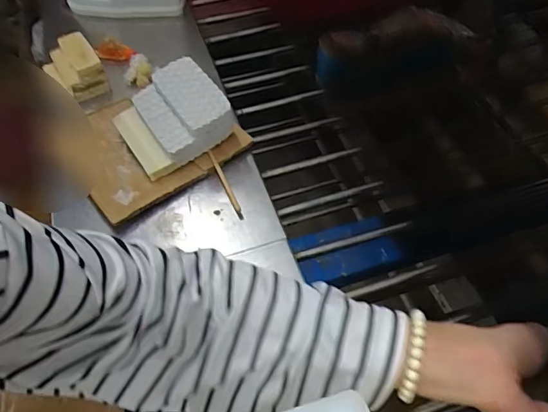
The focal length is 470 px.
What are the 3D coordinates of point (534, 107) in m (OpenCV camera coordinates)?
(0.514, -0.193, 0.918)

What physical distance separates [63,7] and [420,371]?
0.830 m

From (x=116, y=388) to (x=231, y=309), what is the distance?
120mm

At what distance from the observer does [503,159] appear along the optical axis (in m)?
1.022

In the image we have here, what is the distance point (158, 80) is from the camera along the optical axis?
0.539 meters

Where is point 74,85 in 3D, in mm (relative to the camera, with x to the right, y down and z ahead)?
(-260, -157, 607)

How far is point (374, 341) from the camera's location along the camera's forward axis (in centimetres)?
32.7

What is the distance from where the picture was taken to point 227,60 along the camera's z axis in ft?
2.488

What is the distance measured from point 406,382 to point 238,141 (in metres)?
0.334

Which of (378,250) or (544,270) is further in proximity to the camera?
(544,270)

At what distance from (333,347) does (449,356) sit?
79 mm

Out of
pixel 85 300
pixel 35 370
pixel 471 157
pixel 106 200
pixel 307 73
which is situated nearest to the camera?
pixel 85 300

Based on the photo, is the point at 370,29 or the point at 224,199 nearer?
the point at 224,199

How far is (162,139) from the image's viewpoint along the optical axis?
0.525 m

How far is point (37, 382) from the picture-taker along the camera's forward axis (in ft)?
1.065

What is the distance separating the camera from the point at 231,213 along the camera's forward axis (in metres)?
0.516

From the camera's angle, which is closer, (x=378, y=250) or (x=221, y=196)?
(x=221, y=196)

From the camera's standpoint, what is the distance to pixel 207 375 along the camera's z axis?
353mm

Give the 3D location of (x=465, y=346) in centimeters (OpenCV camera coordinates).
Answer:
(13.4, 9.8, 32.4)

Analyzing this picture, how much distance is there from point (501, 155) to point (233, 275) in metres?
0.874

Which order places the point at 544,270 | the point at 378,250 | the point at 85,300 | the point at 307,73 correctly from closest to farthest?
1. the point at 85,300
2. the point at 378,250
3. the point at 307,73
4. the point at 544,270

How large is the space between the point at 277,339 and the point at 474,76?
0.682 metres

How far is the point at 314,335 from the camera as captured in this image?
0.334m
